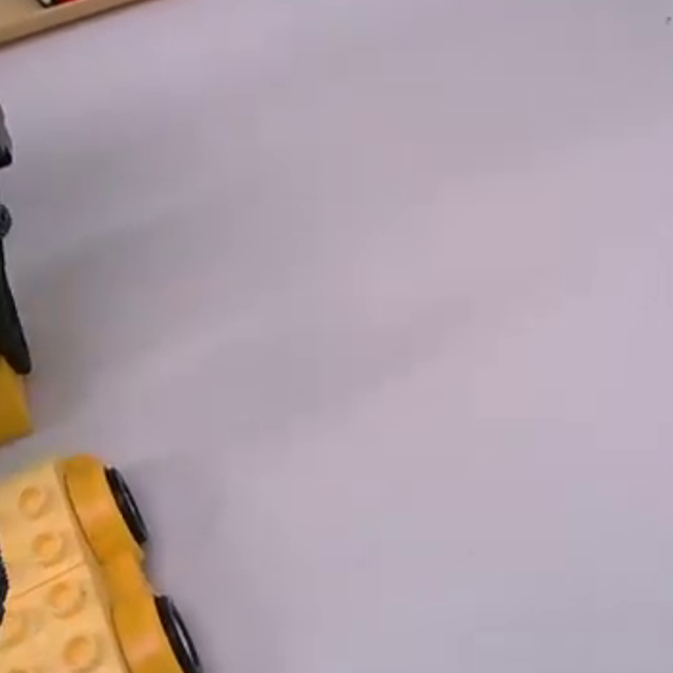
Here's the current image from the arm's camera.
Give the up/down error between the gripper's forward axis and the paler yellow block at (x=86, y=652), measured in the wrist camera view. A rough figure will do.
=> 4 inches down
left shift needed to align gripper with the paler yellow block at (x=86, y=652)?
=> Yes
